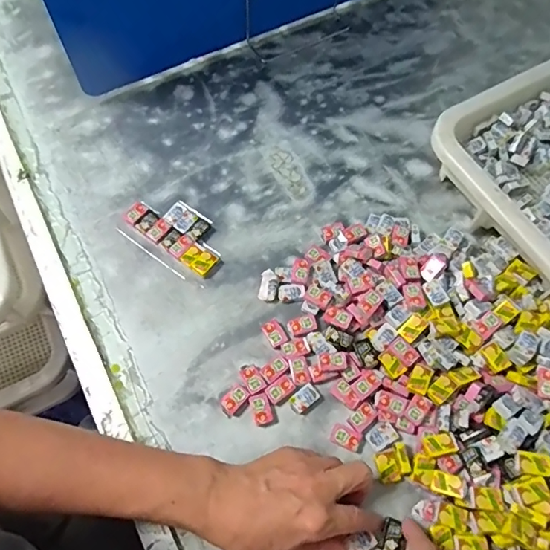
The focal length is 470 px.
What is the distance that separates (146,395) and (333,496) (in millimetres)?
197

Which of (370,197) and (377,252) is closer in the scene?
(377,252)

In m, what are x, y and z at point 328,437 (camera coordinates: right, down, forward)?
(0.048, 0.148, 0.423)

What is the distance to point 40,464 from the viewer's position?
313mm

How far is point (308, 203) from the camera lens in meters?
0.54

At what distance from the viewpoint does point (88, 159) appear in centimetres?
57.1

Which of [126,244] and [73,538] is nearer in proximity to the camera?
[73,538]

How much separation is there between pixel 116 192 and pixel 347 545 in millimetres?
438

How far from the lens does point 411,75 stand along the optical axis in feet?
2.09

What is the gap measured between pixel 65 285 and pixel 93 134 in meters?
0.21

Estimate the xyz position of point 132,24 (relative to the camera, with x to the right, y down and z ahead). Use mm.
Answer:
(-181, -318, 591)

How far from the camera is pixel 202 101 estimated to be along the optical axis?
0.61 m

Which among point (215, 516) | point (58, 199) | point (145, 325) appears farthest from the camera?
point (58, 199)

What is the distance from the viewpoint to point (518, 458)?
0.39m

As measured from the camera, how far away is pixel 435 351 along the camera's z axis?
1.416ft

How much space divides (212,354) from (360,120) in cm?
35.9

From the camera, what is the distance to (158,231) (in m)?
0.52

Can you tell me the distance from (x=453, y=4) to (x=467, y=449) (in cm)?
64.7

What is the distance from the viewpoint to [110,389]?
0.44 metres

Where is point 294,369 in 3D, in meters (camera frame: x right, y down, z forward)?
(0.019, 0.090, 0.447)

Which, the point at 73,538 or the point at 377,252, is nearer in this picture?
the point at 73,538

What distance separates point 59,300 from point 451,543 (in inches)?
16.90

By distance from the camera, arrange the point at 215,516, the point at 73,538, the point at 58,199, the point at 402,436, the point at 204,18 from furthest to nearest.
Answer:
the point at 204,18 > the point at 58,199 > the point at 402,436 > the point at 73,538 > the point at 215,516
